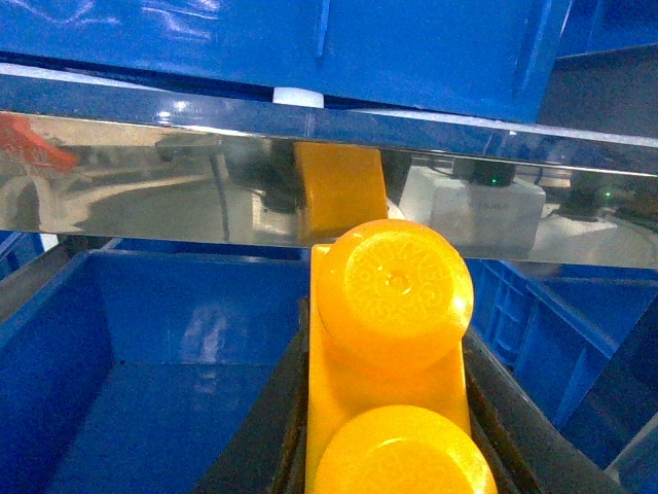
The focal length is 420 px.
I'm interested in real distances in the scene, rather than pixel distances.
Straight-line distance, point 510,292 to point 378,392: 68.9 cm.
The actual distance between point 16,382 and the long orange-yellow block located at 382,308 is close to 43.5 cm.
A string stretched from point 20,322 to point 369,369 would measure 43.6 cm.
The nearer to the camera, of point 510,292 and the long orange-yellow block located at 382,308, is the long orange-yellow block located at 382,308.
